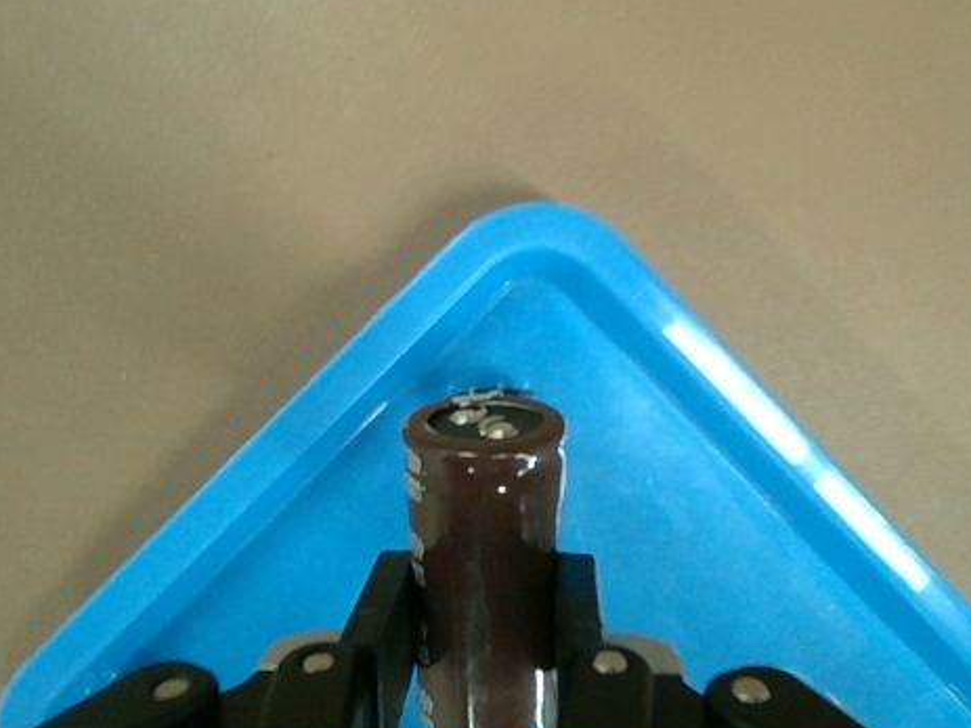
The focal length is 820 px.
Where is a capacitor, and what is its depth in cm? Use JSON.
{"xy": [483, 450], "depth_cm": 14.0}
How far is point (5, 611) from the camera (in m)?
0.279
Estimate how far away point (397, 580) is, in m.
0.148
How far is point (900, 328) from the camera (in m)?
0.292
